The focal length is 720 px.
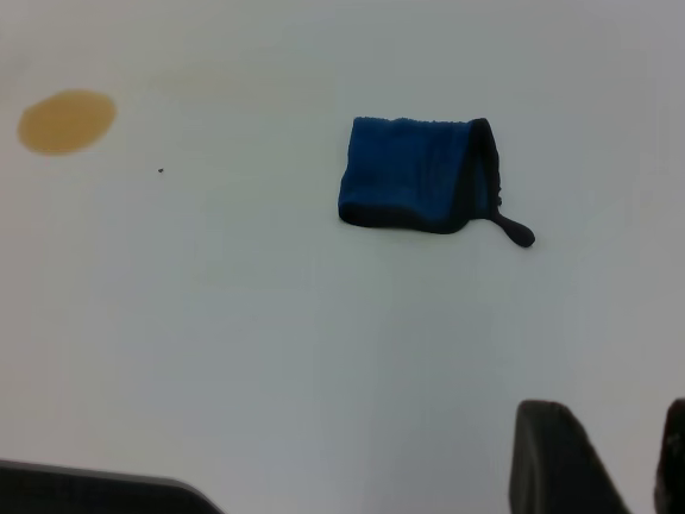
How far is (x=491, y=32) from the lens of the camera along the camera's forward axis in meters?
0.686

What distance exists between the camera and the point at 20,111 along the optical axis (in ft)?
2.026

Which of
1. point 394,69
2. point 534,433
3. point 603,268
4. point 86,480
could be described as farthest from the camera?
point 394,69

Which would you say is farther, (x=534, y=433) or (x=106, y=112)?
(x=106, y=112)

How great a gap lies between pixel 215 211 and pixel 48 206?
13.1 centimetres

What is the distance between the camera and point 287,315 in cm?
51.8

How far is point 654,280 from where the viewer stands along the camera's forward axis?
0.538 m

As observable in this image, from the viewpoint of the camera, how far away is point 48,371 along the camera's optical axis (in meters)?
0.491

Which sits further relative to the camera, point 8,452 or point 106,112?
point 106,112

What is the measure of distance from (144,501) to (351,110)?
359 millimetres

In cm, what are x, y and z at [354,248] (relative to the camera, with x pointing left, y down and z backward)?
(-1.0, -0.7, -55.1)

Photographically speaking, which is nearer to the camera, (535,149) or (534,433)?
(534,433)

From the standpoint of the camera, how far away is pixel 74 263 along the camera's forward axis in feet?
1.765

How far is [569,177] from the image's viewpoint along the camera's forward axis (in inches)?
23.28

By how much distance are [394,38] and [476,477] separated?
411mm

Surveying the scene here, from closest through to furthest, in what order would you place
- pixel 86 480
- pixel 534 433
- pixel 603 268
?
pixel 534 433
pixel 86 480
pixel 603 268

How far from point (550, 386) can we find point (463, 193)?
0.163 metres

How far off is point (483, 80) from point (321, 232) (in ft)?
0.721

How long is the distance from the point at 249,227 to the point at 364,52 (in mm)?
219

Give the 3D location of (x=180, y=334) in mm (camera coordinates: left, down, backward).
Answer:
(114, 55, -508)

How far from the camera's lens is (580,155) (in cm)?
60.5

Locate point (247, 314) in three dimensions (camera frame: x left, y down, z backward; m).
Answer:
(0.068, 0.042, -0.518)

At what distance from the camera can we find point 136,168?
1.930 ft
